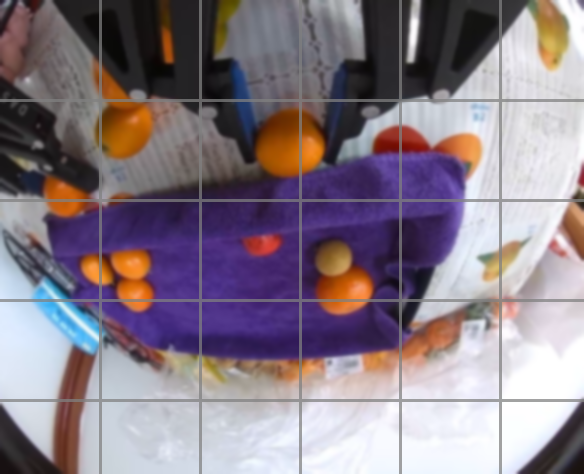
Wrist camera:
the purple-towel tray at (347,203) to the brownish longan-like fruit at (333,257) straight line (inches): 2.0
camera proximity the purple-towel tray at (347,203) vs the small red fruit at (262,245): purple-towel tray
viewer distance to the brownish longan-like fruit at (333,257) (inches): 5.9
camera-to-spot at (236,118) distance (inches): 2.9
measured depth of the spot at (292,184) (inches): 4.6
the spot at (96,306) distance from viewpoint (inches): 8.0
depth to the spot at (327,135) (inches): 3.7
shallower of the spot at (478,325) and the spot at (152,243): spot at (152,243)
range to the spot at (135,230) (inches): 5.1
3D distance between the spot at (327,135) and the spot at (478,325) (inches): 11.8
